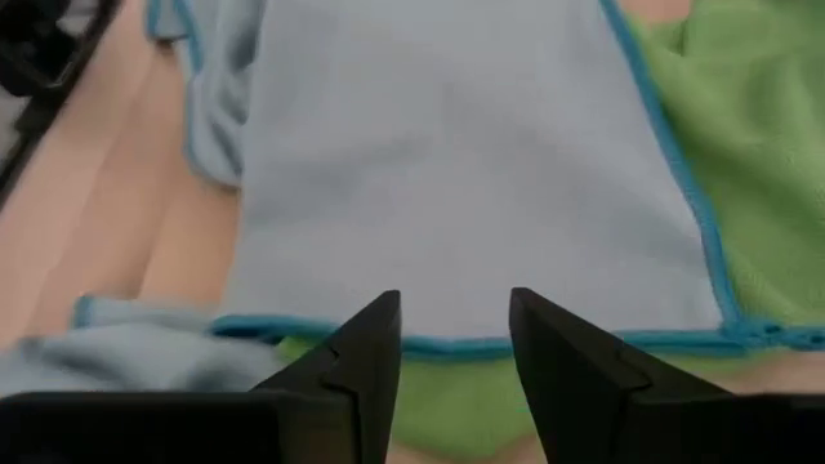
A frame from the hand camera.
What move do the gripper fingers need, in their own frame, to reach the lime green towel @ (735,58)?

Should be 0.160 m right, 0.066 m up and 0.143 m forward.

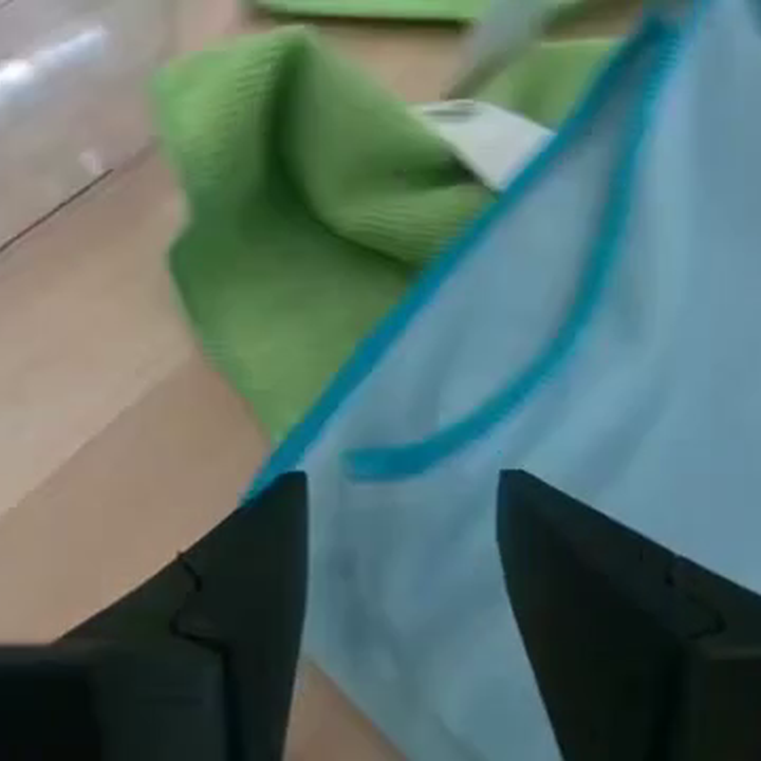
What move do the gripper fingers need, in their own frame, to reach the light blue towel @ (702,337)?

Should be 0.079 m right, 0.009 m up and 0.067 m forward.

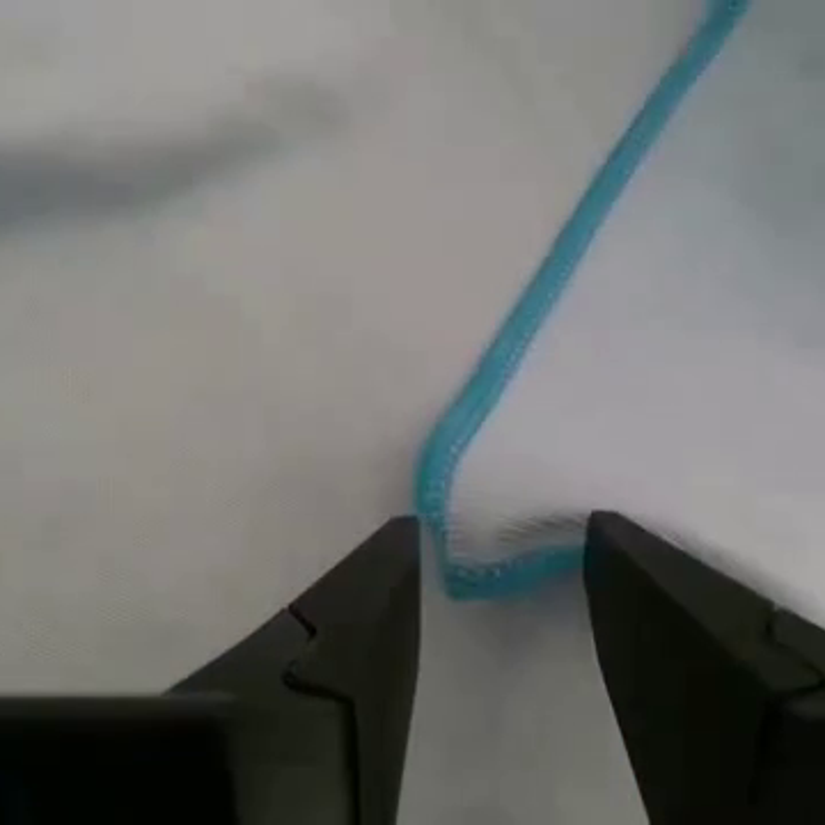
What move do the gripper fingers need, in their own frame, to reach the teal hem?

Should be 0.001 m left, 0.019 m down and 0.020 m forward.

